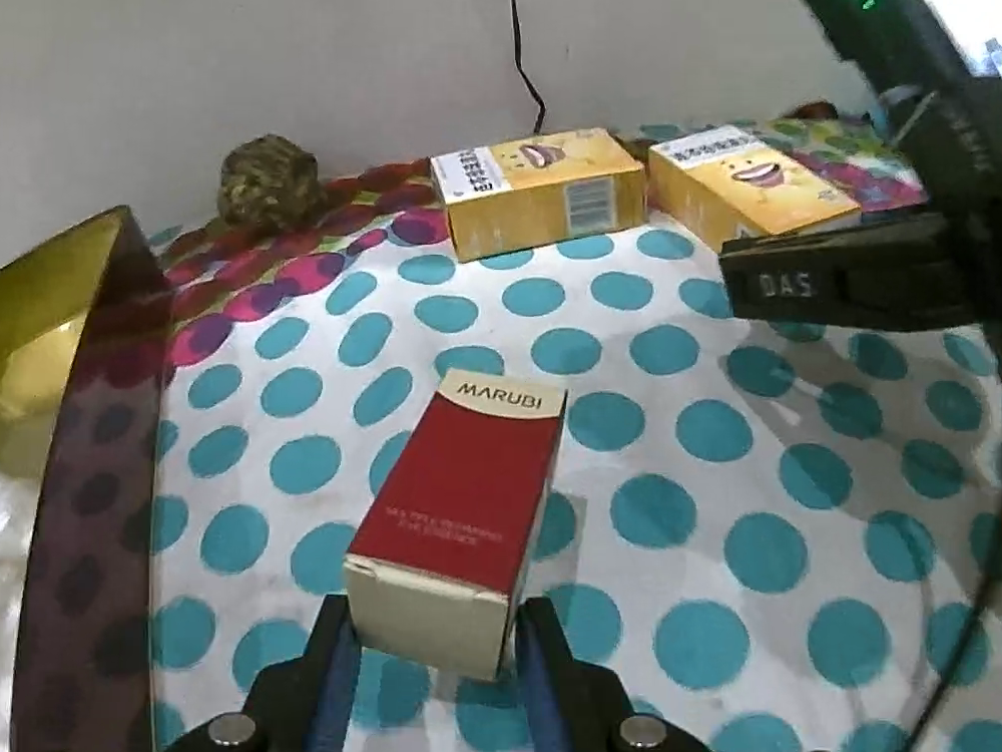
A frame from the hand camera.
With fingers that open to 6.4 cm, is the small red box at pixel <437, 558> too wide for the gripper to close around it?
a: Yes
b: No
b

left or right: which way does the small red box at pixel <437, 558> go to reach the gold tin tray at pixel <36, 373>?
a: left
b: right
a

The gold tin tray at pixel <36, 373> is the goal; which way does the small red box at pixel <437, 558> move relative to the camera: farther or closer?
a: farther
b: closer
a

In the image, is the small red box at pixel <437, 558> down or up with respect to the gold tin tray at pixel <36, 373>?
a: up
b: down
b

